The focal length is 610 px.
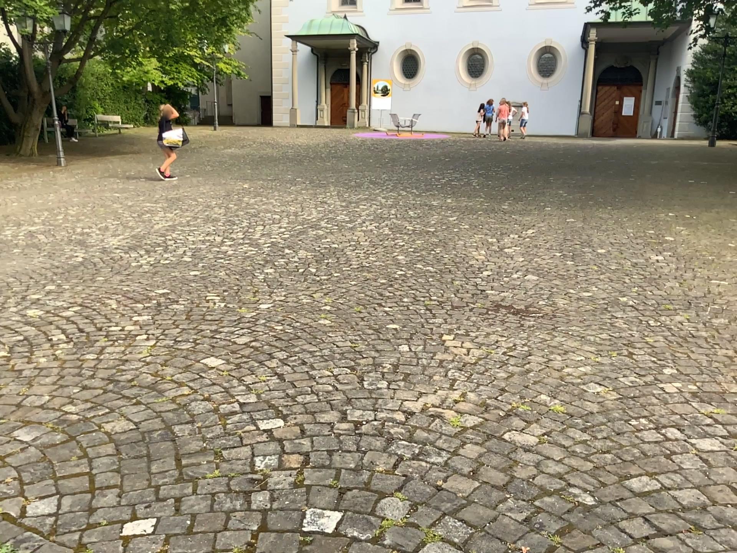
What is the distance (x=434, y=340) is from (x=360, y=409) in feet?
3.46

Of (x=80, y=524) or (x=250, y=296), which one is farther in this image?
(x=250, y=296)

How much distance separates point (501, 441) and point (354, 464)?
1.87 ft

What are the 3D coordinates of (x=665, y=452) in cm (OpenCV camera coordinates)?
(107, 62, 216)

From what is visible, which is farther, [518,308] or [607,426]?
[518,308]

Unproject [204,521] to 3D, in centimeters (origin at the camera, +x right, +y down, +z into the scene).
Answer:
(-43, 67, 168)

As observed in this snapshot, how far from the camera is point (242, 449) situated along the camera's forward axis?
2100 millimetres

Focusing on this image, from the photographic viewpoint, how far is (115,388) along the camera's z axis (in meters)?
2.61

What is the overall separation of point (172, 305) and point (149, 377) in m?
1.30

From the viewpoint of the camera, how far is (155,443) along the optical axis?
2.13 meters

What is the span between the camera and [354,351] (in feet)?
10.5

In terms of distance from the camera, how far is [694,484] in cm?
195

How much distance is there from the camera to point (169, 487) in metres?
1.86

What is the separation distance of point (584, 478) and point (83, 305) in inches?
126

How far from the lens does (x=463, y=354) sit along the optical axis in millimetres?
3182

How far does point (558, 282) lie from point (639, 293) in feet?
1.93

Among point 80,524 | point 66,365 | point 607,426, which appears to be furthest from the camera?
point 66,365

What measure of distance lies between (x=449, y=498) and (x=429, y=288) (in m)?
2.82

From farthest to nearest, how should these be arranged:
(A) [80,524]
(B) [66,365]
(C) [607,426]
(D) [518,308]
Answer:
(D) [518,308] > (B) [66,365] > (C) [607,426] > (A) [80,524]

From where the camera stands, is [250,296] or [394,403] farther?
[250,296]

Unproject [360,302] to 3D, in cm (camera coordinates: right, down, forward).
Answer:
(-2, 17, 416)

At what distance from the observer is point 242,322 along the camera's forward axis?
366 centimetres

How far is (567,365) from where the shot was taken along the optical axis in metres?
3.04
